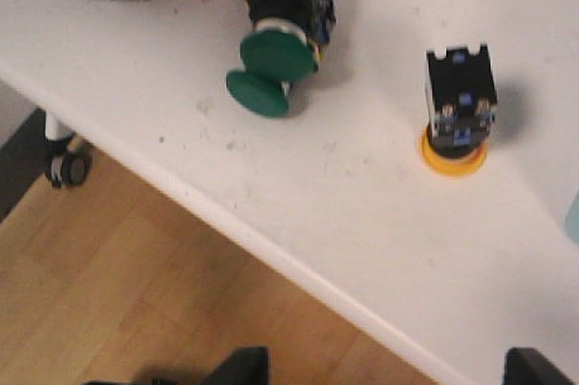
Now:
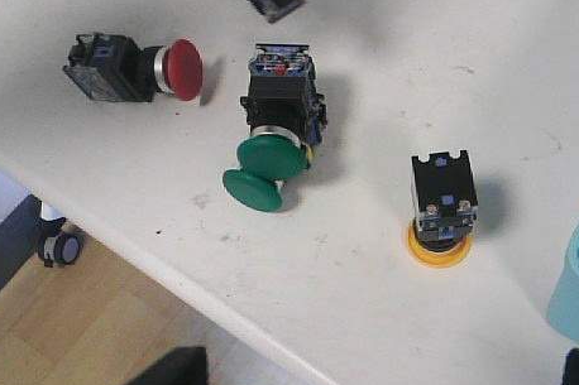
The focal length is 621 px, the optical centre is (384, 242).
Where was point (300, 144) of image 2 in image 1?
[306, 42]
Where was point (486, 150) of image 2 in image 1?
[506, 50]
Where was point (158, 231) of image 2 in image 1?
[161, 139]
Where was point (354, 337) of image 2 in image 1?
[365, 248]
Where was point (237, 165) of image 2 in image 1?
[240, 66]
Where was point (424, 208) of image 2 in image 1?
[439, 110]
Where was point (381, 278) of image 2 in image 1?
[393, 187]
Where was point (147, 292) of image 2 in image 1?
[156, 214]
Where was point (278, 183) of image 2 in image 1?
[285, 86]
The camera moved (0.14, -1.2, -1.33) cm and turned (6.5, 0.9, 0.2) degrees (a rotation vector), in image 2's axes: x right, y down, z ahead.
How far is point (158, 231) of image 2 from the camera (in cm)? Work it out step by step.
Same point in image 1: (161, 139)
Lens distortion: small
With the camera's turn undone = (161, 139) rotated by (-6.5, -0.9, -0.2) degrees = (152, 211)
Shift in y = 211 - 231 = -20 px
Pixels from centre = 211 - 242 = -31 px
Depth = (focal length · move down - pixels from centre · move ahead) / shift = (621 · (-1.2) - (-31) · (-1.33)) / (-20) = (-745.2 - 41.23) / (-20) = -786.43 / (-20) = 39.3 cm
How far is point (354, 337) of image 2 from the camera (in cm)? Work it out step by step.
Same point in image 1: (365, 248)
Lens distortion: small
With the camera's turn undone = (365, 248) rotated by (-6.5, -0.9, -0.2) degrees = (355, 319)
Shift in y = 319 - 337 = -18 px
Pixels from centre = 319 - 242 = 77 px
Depth = (focal length · move down - pixels from centre · move ahead) / shift = (621 · (-1.2) - 77 · (-1.33)) / (-18) = (-745.2 - (-102.41)) / (-18) = -642.79 / (-18) = 35.7 cm
